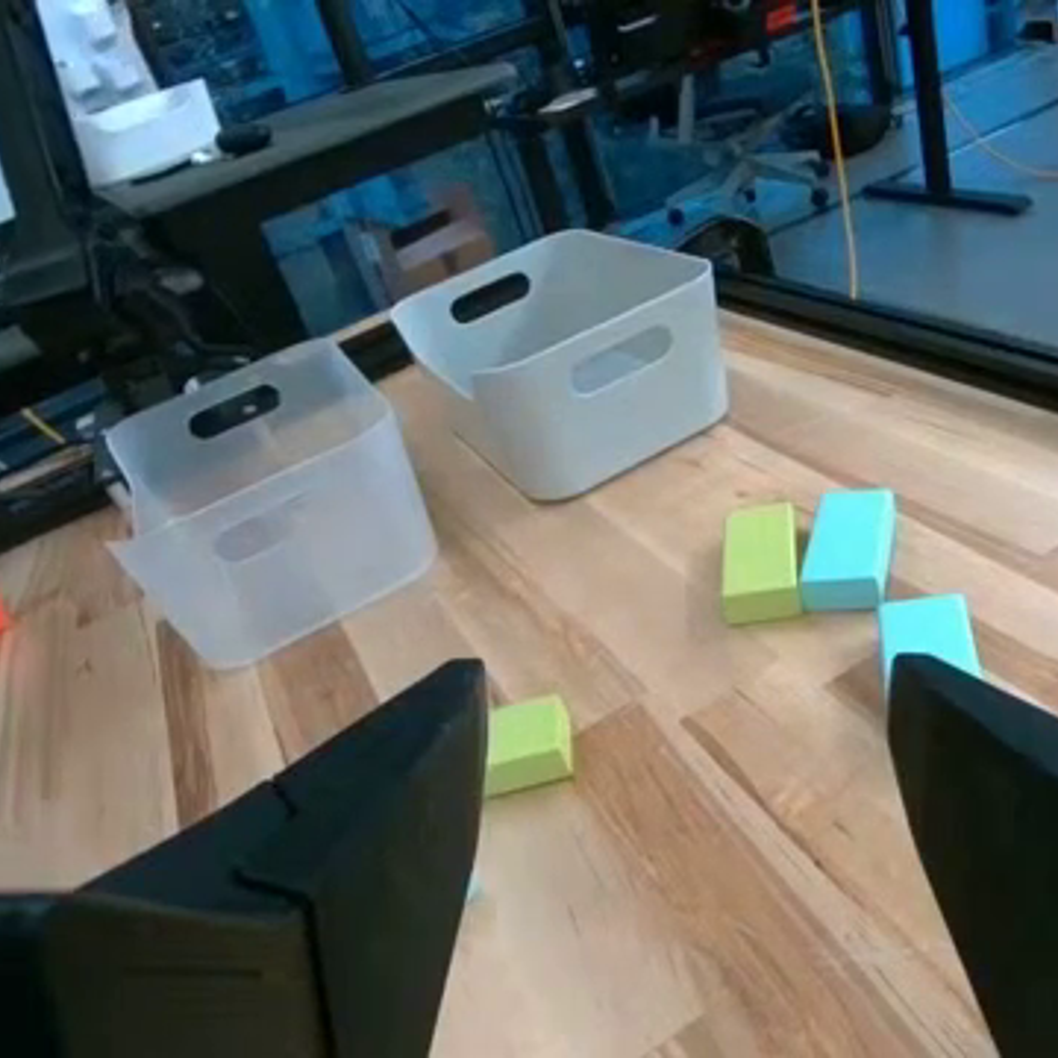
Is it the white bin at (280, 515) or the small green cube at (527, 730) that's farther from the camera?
white bin
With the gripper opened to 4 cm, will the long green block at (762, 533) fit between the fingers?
Yep
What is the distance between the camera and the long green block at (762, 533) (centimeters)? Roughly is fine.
40
